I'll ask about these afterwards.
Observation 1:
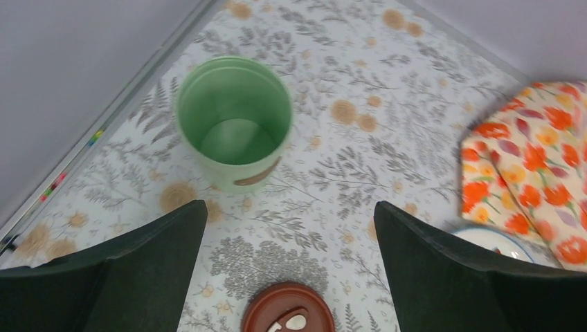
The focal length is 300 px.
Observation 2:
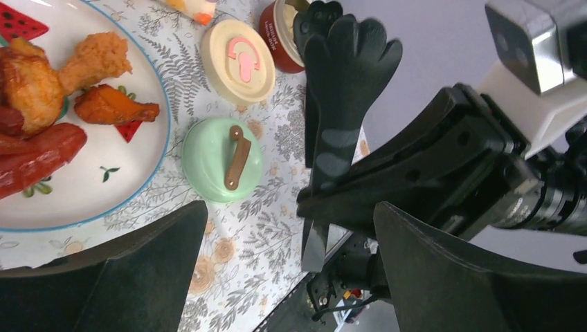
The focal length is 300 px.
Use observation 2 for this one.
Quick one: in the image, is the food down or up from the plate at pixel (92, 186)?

up

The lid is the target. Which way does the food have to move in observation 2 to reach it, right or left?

right

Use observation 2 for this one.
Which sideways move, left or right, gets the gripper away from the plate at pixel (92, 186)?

right

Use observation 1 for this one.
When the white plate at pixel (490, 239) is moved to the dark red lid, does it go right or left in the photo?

left

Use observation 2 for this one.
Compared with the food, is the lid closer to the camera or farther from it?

farther

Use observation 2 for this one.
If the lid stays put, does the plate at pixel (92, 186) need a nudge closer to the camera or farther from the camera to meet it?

farther

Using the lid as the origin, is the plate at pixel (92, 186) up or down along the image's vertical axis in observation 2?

down

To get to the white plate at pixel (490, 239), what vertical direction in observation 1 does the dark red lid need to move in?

up

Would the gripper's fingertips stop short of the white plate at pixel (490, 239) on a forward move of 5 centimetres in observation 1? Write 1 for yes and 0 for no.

1

